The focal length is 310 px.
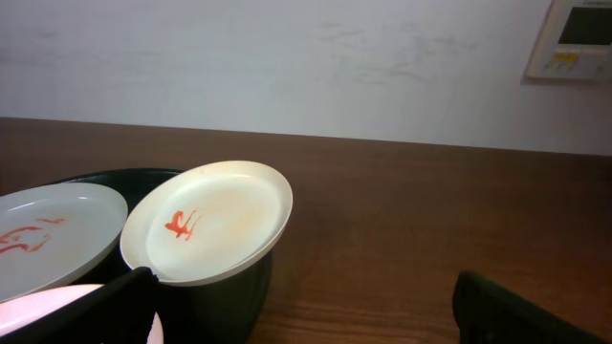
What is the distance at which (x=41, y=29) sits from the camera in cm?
57.3

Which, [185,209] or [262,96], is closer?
[185,209]

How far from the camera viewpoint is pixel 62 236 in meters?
0.34

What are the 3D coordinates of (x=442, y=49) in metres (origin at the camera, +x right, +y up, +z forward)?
(0.243, 0.212, 0.538)

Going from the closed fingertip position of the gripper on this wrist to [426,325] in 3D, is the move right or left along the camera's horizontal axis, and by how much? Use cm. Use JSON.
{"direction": "right", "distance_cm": 10.8}

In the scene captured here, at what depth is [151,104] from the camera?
631mm

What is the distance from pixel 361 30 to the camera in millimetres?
535

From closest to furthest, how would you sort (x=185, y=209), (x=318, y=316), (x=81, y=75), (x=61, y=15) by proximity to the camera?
(x=318, y=316)
(x=185, y=209)
(x=61, y=15)
(x=81, y=75)

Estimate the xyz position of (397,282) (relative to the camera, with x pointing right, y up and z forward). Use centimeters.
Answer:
(9.5, -11.2, 31.1)

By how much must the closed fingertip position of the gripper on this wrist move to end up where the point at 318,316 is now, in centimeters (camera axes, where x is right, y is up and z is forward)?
(1.4, -9.4, 17.8)

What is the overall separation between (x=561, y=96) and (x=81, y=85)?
920 mm

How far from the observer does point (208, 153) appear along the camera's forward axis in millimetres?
551

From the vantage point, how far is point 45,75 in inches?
24.26

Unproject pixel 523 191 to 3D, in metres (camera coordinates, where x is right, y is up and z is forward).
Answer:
(0.340, -0.032, 0.474)

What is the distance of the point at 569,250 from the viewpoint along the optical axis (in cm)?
36.0

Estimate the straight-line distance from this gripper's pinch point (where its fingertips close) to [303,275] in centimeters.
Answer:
23.1

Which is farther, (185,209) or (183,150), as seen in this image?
(183,150)

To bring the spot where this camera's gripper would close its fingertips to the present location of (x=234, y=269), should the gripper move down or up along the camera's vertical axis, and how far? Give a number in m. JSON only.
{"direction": "down", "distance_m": 0.054}

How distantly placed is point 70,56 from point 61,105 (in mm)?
113

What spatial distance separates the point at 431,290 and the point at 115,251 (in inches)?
13.00

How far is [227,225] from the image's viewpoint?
1.138 feet

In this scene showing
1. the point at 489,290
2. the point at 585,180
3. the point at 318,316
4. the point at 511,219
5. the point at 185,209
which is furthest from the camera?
the point at 585,180

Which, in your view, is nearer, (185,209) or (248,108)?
(185,209)

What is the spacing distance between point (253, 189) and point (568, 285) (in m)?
0.35

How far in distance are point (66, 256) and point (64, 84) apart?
1.539 feet

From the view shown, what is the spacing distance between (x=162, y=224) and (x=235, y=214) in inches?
3.35

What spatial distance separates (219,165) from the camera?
41.6cm
